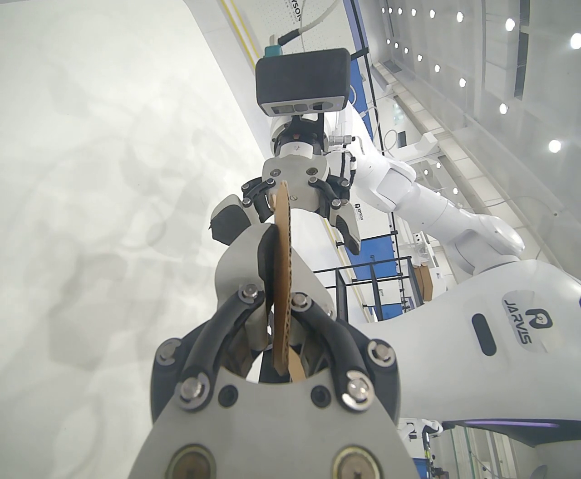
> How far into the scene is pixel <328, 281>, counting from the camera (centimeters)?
About 280.2cm
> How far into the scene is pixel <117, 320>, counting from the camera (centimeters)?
About 21.8cm
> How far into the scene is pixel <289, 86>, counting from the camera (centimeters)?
About 14.6cm
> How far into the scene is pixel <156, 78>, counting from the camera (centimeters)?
About 32.3cm
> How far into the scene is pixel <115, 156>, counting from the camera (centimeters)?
About 24.8cm
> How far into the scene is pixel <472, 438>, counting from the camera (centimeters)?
About 360.2cm
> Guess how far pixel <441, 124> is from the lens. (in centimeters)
About 517.7cm
